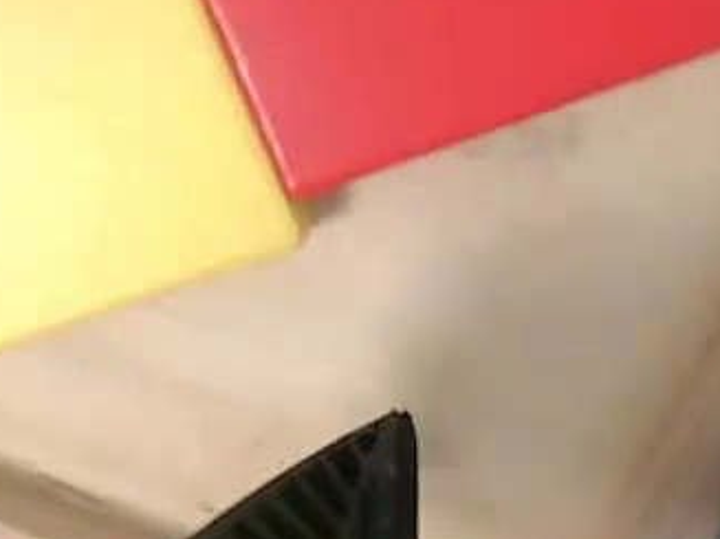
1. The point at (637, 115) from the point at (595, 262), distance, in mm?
The distance is about 19 millimeters.
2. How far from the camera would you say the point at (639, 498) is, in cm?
Roughly 12.6 centimeters.
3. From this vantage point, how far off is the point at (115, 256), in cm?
I'd estimate 12.1 centimeters.
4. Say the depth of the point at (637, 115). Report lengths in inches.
4.4 inches or so.
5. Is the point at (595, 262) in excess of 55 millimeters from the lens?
Yes.
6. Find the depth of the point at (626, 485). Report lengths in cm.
The camera is 12.8 centimeters from the point at (626, 485).
